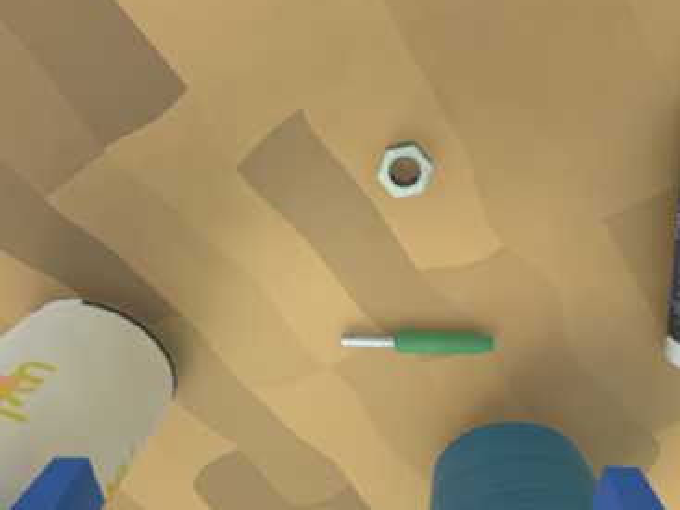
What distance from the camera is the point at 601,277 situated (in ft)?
0.48

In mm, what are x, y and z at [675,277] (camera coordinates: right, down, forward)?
(97, 6, 137)

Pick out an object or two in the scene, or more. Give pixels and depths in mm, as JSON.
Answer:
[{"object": "plug", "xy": [425, 342], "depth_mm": 157}, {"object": "can", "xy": [26, 418], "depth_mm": 124}, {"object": "nut", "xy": [401, 184], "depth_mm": 140}]

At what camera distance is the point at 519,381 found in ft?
0.55

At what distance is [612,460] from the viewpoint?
6.98 inches

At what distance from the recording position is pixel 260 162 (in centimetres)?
14.6

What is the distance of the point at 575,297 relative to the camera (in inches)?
5.97

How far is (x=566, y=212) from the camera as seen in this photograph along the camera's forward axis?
0.462 feet

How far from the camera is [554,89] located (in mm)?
128

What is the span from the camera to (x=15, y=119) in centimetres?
15.0

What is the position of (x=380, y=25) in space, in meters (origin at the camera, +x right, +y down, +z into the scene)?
(0.010, -0.056, 0.128)

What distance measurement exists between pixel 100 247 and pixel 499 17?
132 millimetres

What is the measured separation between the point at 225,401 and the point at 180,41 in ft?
0.39

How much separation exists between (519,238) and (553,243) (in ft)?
0.03
